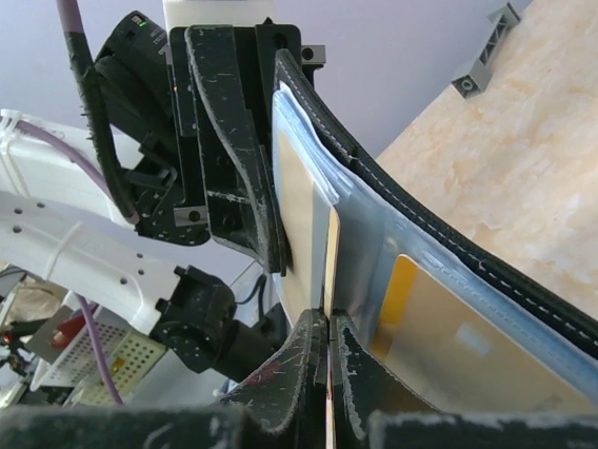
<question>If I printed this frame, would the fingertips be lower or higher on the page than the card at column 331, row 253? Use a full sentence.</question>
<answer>The fingertips are lower in the frame.</answer>
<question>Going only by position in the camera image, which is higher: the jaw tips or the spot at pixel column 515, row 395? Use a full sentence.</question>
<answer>In the camera image, the jaw tips appear higher than the spot at pixel column 515, row 395.</answer>
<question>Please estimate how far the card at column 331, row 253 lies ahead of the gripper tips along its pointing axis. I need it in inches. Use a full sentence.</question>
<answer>The forward offset of the card at column 331, row 253 from the gripper's fingertips along the gripper's pointing direction is 0.3 in.</answer>
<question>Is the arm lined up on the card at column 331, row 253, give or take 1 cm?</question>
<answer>no</answer>
